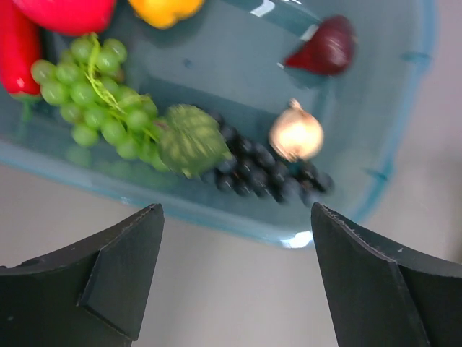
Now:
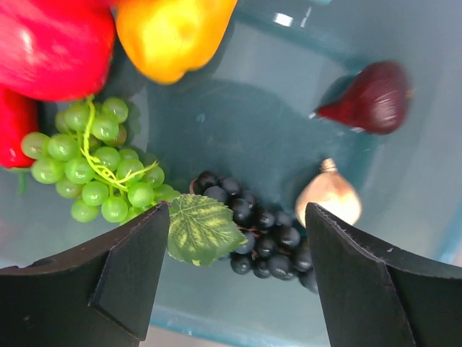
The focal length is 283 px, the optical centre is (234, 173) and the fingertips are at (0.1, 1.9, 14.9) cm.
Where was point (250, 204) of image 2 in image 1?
[231, 130]
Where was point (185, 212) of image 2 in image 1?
[177, 124]
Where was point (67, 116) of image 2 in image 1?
[73, 47]
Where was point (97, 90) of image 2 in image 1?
[101, 28]
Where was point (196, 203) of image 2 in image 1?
[187, 113]
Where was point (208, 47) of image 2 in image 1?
out of view
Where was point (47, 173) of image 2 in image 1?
[54, 93]
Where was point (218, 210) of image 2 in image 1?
[207, 121]
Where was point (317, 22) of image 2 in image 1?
out of view
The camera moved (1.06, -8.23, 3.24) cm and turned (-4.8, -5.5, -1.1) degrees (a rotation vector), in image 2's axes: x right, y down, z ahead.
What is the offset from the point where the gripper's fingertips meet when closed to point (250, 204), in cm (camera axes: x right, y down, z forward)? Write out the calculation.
Match in image 1: (231, 130)
Lens distortion: small
Without the rotation = (231, 130) rotated by (4.8, 5.5, 1.1) degrees = (259, 105)
Parallax in y = 105 - 204 = -99 px
Pixels from centre = 105 - 173 = -68 px
Depth = (focal length × move down - pixels from centre × move ahead) / parallax = (283 × (-8.23) - (-68) × 3.24) / (-99) = (-2329.09 - (-220.32)) / (-99) = -2108.77 / (-99) = 21.3 cm
Right of the camera = (x - centre x) × depth / focal length = (250 - 234) × 21.3 / 283 = 1.2 cm
Down from the camera = (y - centre y) × depth / focal length = (204 - 173) × 21.3 / 283 = 2.3 cm
Offset = (right, down, depth) - fingertips = (1.2, 2.3, 21.3) - (0.1, 1.9, 14.9) = (1.1, 0.4, 6.4) cm
Would closing now pinch that exact spot? no
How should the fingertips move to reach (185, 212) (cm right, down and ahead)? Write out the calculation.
Match in image 1: (177, 124)
Lens distortion: small
Without the rotation = (177, 124) rotated by (4.8, 5.5, 1.1) degrees = (205, 99)
Parallax in y = 99 - 212 = -113 px
Pixels from centre = 99 - 173 = -74 px
Depth = (focal length × move down - pixels from centre × move ahead) / parallax = (283 × (-8.23) - (-74) × 3.24) / (-113) = (-2329.09 - (-239.76)) / (-113) = -2089.33 / (-113) = 18.5 cm
Right of the camera = (x - centre x) × depth / focal length = (185 - 234) × 18.5 / 283 = -3.2 cm
Down from the camera = (y - centre y) × depth / focal length = (212 - 173) × 18.5 / 283 = 2.5 cm
Offset = (right, down, depth) - fingertips = (-3.2, 2.5, 18.5) - (0.1, 1.9, 14.9) = (-3.3, 0.6, 3.6) cm
Would closing now pinch that exact spot? no
